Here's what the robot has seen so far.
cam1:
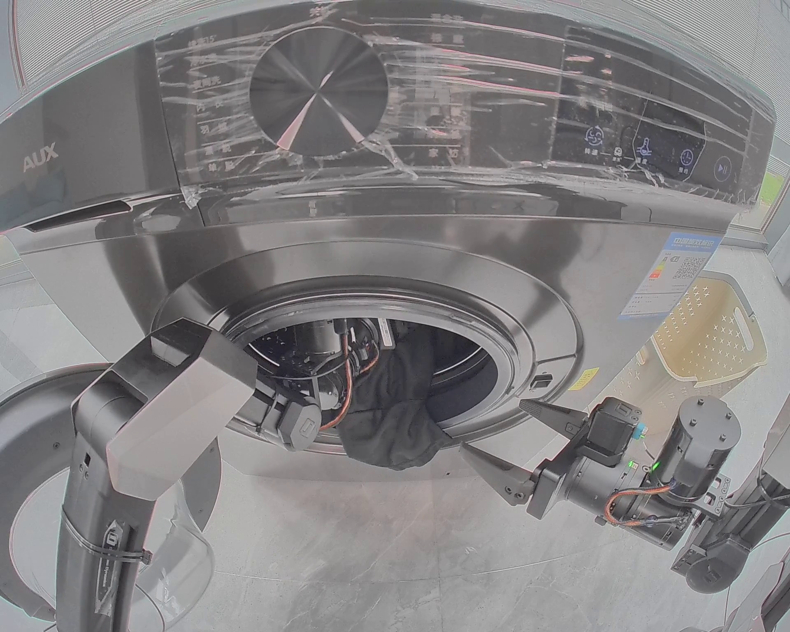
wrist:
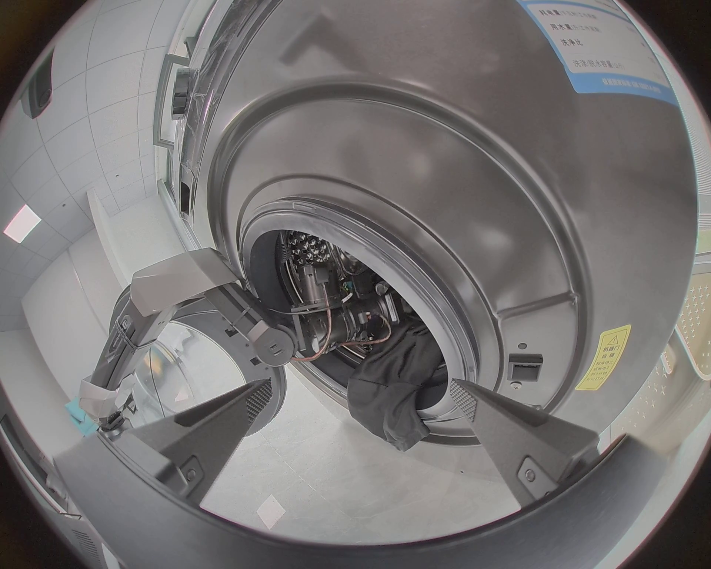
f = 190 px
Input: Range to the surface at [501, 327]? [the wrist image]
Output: approximately 92 mm
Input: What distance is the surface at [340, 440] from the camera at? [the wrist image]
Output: approximately 538 mm
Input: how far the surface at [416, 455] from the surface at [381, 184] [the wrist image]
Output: approximately 567 mm
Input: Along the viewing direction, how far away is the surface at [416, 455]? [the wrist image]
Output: approximately 366 mm
